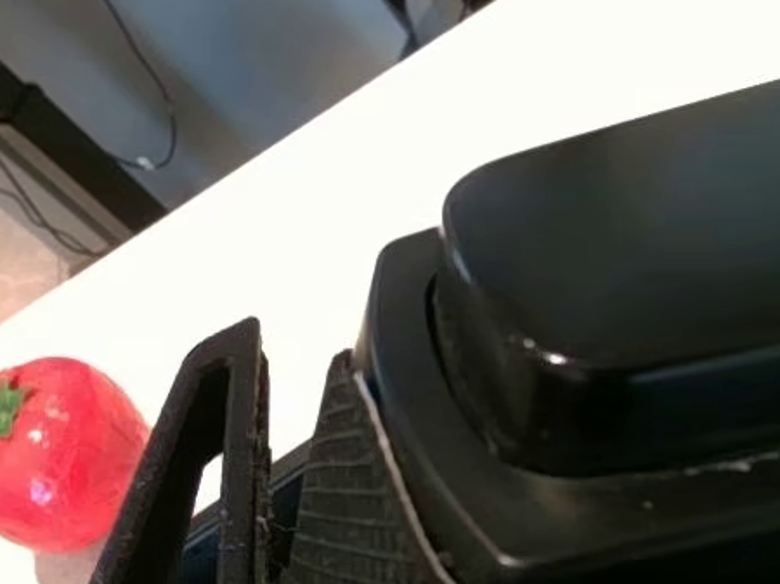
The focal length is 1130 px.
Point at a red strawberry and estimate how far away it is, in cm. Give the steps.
Location: (51, 449)
Opposite edges: (8, 537), (83, 363)
Size in the image = sqrt((83 - 8)**2 + (537 - 363)**2) = 189 px
True size ~ 7.4 cm
Depth = focal length * true size / size in the image = 1130 * 7.4 / 189 = 44.2 cm
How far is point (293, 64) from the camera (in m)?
1.84
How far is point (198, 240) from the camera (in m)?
0.52
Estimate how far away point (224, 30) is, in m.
1.79
